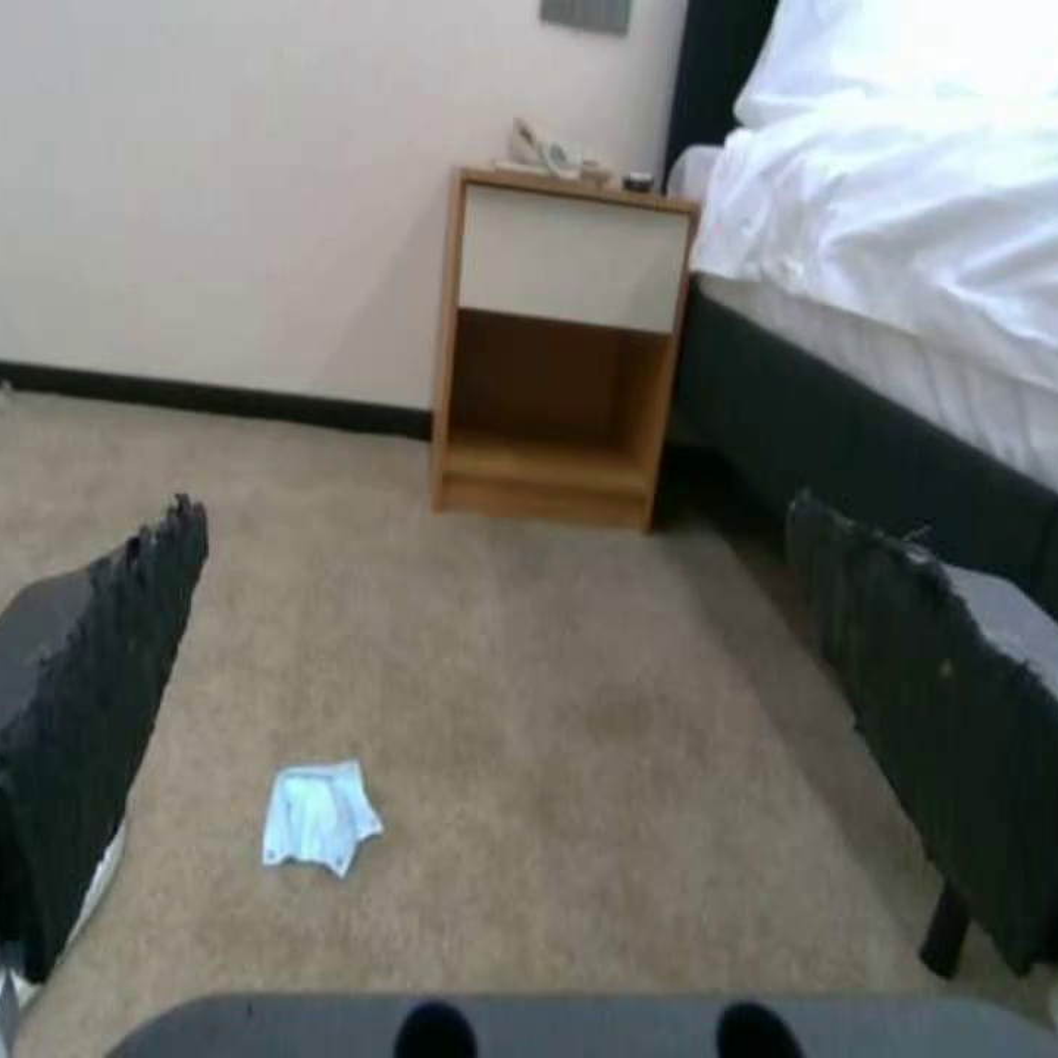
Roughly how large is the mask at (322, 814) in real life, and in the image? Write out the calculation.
Physical size ≈ 11.2 cm
Edges: (268, 805), (383, 824)
Size in pixels = √((383 - 268)² + (824 - 805)²) = 117 px
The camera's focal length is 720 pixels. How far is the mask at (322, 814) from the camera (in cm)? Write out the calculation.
Depth = focal length · physical size / size in pixels = 720 · 11.2 / 117 = 68.9 cm
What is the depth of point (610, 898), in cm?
66.0
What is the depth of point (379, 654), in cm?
92.2
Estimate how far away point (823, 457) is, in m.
0.84
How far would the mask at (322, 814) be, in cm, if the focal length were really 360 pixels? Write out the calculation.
Depth = focal length · physical size / size in pixels = 360 · 11.2 / 117 = 34.5 cm
